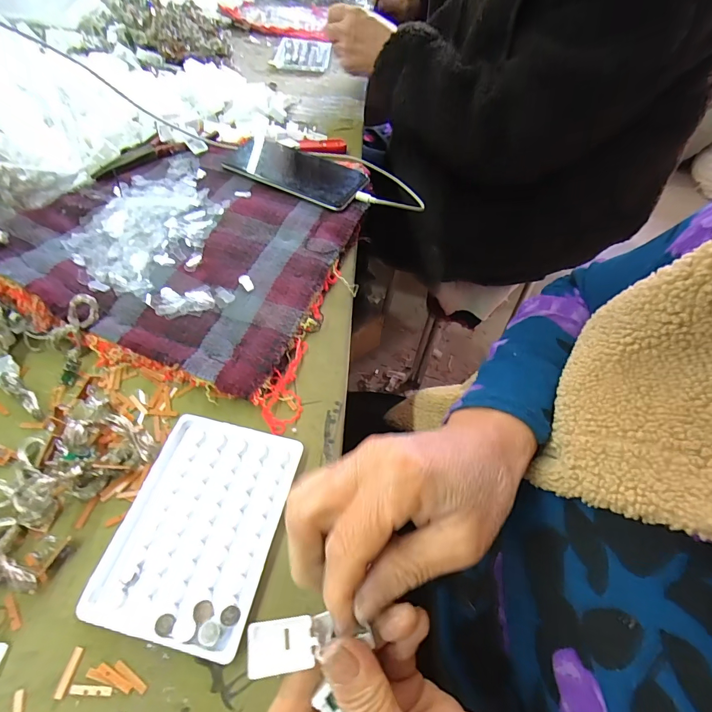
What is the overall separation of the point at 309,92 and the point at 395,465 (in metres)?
0.685

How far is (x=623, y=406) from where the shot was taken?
0.209 metres

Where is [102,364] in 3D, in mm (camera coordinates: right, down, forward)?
(-204, 7, 321)

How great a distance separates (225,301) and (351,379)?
2.859 feet

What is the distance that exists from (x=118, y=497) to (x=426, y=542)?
209 millimetres

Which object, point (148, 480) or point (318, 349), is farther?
point (318, 349)

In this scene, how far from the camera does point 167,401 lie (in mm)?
310

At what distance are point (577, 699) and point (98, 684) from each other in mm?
251

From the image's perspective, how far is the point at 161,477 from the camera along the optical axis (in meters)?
0.273

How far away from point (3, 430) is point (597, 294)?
45.8 centimetres

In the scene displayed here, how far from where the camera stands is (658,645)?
0.179 meters

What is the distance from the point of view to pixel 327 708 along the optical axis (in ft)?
0.566

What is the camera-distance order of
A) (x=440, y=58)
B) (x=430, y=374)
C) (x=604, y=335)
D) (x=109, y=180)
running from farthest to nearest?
(x=430, y=374) → (x=440, y=58) → (x=109, y=180) → (x=604, y=335)

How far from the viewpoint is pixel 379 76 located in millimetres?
551

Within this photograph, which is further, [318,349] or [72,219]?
[72,219]

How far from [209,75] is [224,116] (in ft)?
0.301

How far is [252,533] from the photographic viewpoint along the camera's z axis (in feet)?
0.836

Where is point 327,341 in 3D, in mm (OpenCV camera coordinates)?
(-25, -13, 351)

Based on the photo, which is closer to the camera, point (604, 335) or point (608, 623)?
point (608, 623)

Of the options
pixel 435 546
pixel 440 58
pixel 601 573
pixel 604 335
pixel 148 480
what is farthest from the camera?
pixel 440 58

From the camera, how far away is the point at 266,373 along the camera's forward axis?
12.31 inches

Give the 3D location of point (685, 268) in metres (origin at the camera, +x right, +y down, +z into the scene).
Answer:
(0.154, -0.041, 0.186)

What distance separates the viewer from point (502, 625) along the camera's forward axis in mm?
298
